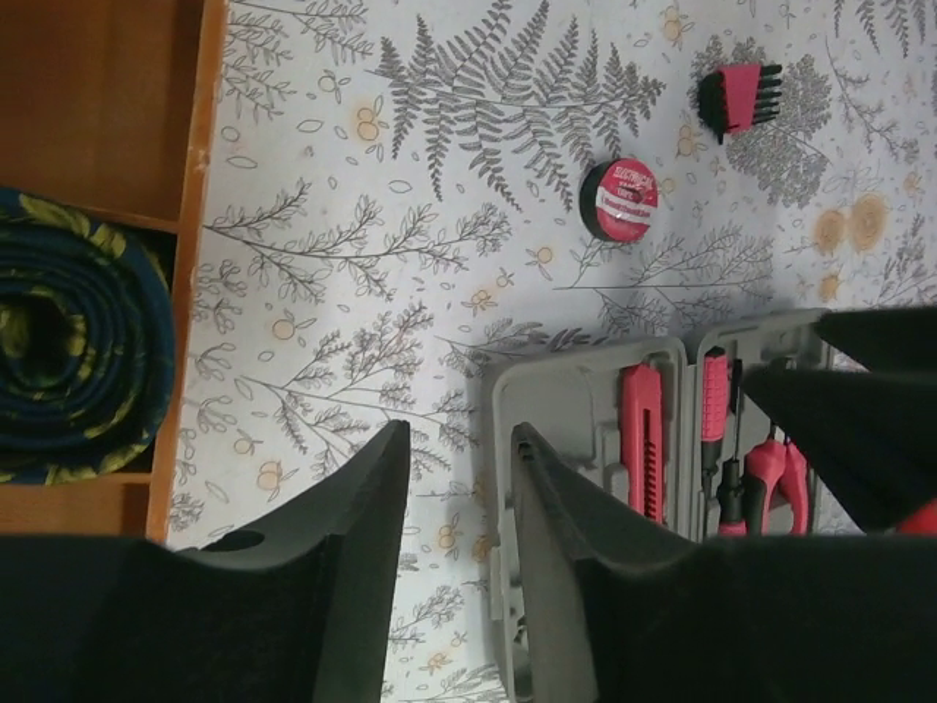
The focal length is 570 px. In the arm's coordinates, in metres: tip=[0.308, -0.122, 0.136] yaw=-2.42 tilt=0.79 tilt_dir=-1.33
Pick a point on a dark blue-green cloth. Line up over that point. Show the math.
Dark blue-green cloth: at (85, 311)
Spot straight below the gripper: (346, 351)
Gap right in the picture: about -0.093 m
Gap up in the picture: about 0.027 m
Picture right, in the arm's axes = (cos(yaw), sin(yaw)) = (cos(-2.42), sin(-2.42)) = (-0.751, -0.661)
Picture up, in the arm's axes = (-sin(yaw), cos(yaw)) = (0.661, -0.751)
Move = gap right * picture right + gap up * picture up = -0.093 * (-0.751, -0.661) + 0.027 * (0.661, -0.751) = (0.088, 0.041) m
Goal = tip + move = (0.308, -0.122) + (0.088, 0.041) = (0.396, -0.081) m
Length of the move = sqrt(0.088^2 + 0.041^2) = 0.097 m
Already lined up (within 0.02 m)? 0.097 >= 0.02, so no
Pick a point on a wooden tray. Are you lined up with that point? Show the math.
Wooden tray: at (109, 81)
Spot straight below the gripper: (346, 351)
Gap right in the picture: about -0.083 m
Gap up in the picture: about 0.106 m
Picture right, in the arm's axes = (cos(yaw), sin(yaw)) = (cos(-2.42), sin(-2.42)) = (-0.751, -0.661)
Picture up, in the arm's axes = (-sin(yaw), cos(yaw)) = (0.661, -0.751)
Move = gap right * picture right + gap up * picture up = -0.083 * (-0.751, -0.661) + 0.106 * (0.661, -0.751) = (0.132, -0.025) m
Goal = tip + move = (0.308, -0.122) + (0.132, -0.025) = (0.440, -0.147) m
Length of the move = sqrt(0.132^2 + (-0.025)^2) = 0.134 m
Lined up (within 0.02 m)? 0.134 >= 0.02, so no
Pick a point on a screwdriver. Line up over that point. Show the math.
Screwdriver: at (729, 489)
Spot straight below the gripper: (346, 351)
Gap right in the picture: about 0.234 m
Gap up in the picture: about -0.103 m
Picture right, in the arm's axes = (cos(yaw), sin(yaw)) = (cos(-2.42), sin(-2.42)) = (-0.751, -0.661)
Picture up, in the arm's axes = (-sin(yaw), cos(yaw)) = (0.661, -0.751)
Move = gap right * picture right + gap up * picture up = 0.234 * (-0.751, -0.661) + (-0.103) * (0.661, -0.751) = (-0.244, -0.077) m
Goal = tip + move = (0.308, -0.122) + (-0.244, -0.077) = (0.064, -0.199) m
Length of the move = sqrt((-0.244)^2 + (-0.077)^2) = 0.256 m
Already lined up (within 0.02 m)? 0.256 >= 0.02, so no
